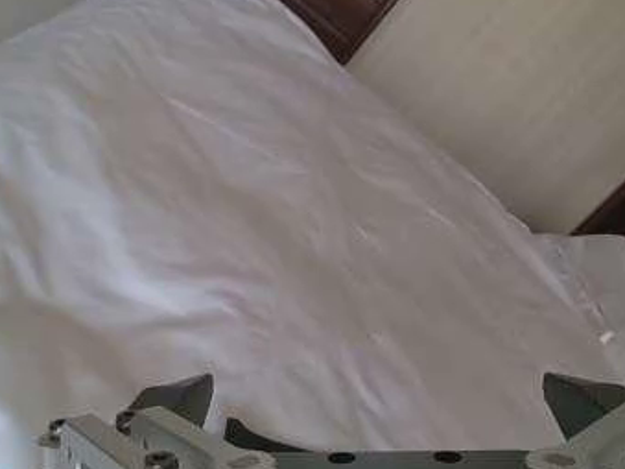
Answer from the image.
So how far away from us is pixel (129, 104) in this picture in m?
0.69
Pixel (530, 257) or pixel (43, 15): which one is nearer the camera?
pixel (43, 15)
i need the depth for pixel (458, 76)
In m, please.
3.48
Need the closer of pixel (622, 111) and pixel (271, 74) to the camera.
pixel (271, 74)
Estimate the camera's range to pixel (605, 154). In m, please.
3.62
